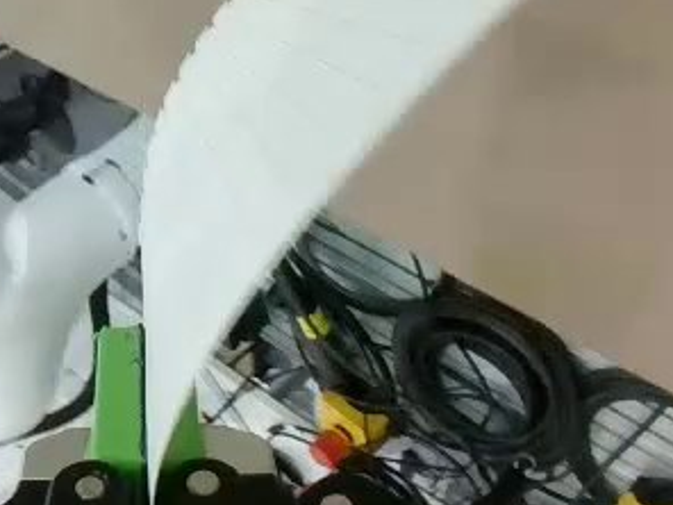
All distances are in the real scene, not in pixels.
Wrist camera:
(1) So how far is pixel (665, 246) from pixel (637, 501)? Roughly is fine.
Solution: 41 cm
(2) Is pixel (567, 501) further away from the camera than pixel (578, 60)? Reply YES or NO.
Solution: YES
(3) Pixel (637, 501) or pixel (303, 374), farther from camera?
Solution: pixel (303, 374)
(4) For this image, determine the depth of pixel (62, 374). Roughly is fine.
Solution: 76 cm
